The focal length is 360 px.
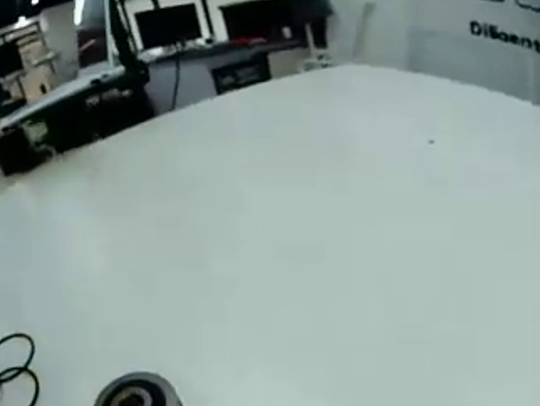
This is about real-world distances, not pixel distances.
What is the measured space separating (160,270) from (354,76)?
0.80 metres

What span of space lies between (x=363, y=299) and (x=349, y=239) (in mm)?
63

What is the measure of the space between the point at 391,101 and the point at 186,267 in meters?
0.54

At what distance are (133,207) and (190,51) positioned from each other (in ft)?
7.04

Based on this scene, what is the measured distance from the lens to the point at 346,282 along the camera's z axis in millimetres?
220

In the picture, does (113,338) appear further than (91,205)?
No

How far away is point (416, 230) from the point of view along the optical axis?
264mm

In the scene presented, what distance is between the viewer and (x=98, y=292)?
224 millimetres

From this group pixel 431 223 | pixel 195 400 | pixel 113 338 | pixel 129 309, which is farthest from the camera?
pixel 431 223

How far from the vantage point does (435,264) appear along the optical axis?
0.23 m

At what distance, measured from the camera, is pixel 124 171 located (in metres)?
0.43

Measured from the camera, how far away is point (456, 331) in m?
0.18

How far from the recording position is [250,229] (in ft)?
0.92

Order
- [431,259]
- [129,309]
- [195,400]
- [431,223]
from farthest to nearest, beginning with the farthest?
[431,223], [431,259], [129,309], [195,400]

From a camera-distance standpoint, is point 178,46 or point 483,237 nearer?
point 483,237

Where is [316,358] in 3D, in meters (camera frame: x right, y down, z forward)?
(0.027, 0.078, 0.170)

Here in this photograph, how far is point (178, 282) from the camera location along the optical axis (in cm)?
22.9

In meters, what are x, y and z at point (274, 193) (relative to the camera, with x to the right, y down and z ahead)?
(0.004, -0.009, 0.331)

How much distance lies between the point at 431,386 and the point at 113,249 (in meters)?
0.26

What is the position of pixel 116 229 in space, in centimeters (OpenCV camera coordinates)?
(-13.9, 2.1, 30.0)

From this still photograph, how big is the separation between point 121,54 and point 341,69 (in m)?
0.63

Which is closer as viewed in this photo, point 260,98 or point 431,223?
point 431,223

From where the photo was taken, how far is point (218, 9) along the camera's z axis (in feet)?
11.11
